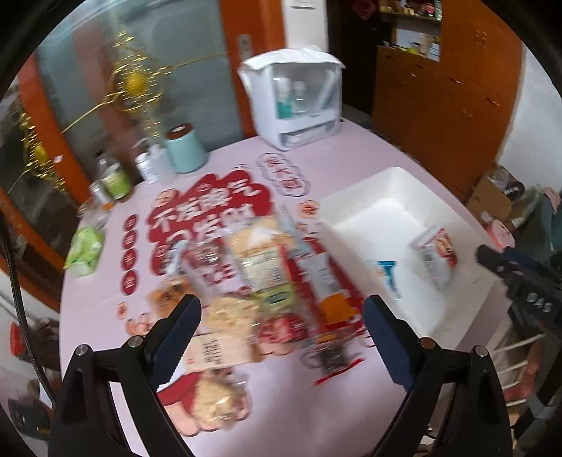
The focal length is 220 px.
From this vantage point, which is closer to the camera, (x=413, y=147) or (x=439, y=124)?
(x=439, y=124)

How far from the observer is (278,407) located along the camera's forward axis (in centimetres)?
24.7

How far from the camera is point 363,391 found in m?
0.25

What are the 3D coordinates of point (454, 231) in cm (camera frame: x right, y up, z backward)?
(35.8, 1.4, -33.6)

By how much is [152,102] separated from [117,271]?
50.4cm

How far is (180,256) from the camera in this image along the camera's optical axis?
410 mm

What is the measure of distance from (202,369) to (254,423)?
0.12 meters

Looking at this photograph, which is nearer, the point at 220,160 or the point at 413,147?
the point at 220,160

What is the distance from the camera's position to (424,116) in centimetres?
135.9

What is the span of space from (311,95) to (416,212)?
0.43 m

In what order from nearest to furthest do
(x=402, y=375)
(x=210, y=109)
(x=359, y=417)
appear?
(x=402, y=375) → (x=359, y=417) → (x=210, y=109)

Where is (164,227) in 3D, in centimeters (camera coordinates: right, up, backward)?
(-28.5, 2.8, -48.3)

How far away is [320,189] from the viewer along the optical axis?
50.9cm

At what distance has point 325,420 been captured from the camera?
0.23 metres

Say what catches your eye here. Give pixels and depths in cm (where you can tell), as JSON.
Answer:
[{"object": "green packet", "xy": [84, 251]}, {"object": "white lidded organiser box", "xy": [295, 102], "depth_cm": 53.4}, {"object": "blue packet", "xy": [388, 274], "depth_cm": 35.5}, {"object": "mint-green canister", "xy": [184, 151], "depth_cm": 55.6}, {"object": "red-and-white packet", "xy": [437, 255], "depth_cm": 31.3}]

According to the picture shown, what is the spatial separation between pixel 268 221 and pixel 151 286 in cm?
27.9

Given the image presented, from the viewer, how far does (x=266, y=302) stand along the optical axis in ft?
1.11

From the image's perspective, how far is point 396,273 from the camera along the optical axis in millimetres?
356
